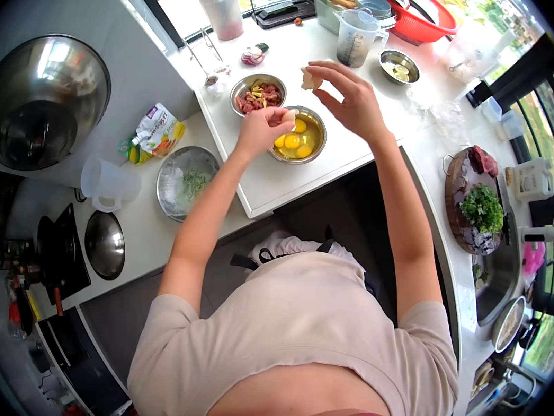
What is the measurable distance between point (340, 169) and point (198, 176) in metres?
0.398

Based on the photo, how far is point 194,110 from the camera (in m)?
0.624

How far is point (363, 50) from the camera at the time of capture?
17.13 inches

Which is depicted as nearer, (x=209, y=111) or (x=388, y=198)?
(x=388, y=198)

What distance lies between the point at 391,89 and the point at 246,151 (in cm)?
52.3

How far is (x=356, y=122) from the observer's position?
256 millimetres

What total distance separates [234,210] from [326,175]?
0.901ft

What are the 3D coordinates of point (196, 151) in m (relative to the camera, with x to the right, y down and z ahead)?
(-0.230, -0.161, 0.565)

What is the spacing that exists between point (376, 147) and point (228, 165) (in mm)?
234

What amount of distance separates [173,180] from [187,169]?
54 mm

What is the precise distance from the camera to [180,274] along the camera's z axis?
0.290 metres

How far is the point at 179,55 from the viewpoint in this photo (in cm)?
56.3

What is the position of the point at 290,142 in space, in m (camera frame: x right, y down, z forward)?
(0.034, -0.160, 0.501)

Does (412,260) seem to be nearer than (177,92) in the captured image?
Yes

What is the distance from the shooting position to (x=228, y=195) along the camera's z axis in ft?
1.181

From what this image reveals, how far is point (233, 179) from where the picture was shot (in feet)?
1.155

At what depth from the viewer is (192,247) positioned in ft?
1.041

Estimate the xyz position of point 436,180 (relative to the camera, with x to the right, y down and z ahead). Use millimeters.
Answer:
(452, -76, 476)

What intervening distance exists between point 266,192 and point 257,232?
0.786 meters

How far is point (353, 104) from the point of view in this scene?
0.780 ft
